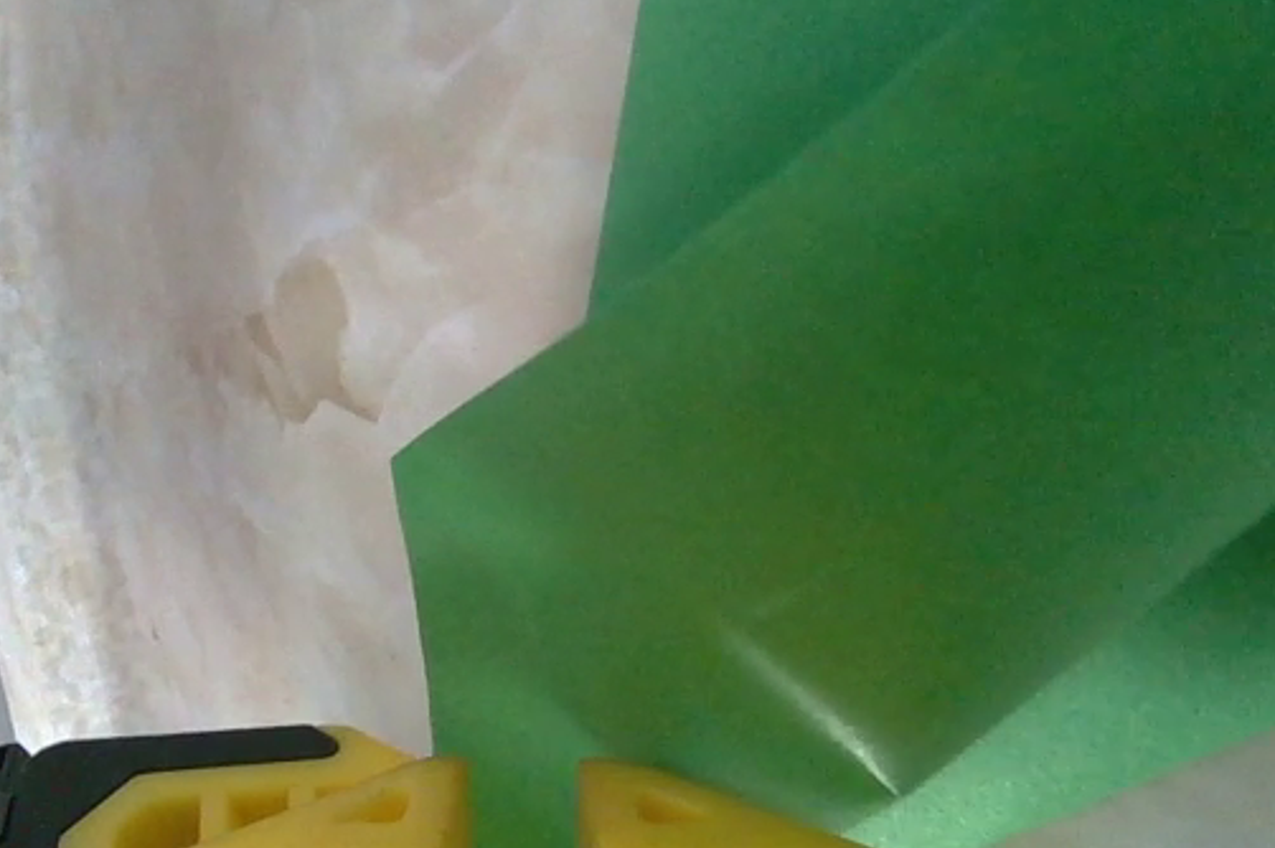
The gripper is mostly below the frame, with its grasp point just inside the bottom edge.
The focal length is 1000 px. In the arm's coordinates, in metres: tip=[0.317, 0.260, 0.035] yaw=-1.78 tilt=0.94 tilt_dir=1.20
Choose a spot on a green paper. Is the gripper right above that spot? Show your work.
Green paper: at (928, 420)
Where the gripper would land: (525, 809)
Error right in the image ≈ 0.027 m
Error up in the image ≈ 0.042 m
Image right, in the arm's axes = (cos(yaw), sin(yaw)) = (cos(-1.78), sin(-1.78)) = (-0.208, -0.978)
Image up, in the arm's axes = (-sin(yaw), cos(yaw)) = (0.978, -0.208)
Move = error right × image right + error up × image up = 0.027 × (-0.208, -0.978) + 0.042 × (0.978, -0.208) = (0.035, -0.035) m
New position = tip + move = (0.317, 0.260) + (0.035, -0.035) = (0.352, 0.225) m
Distance to move = √(0.035² + (-0.035)²) = 0.049 m
Lined up (within 0.02 m)? 0.049 ≥ 0.02, so no
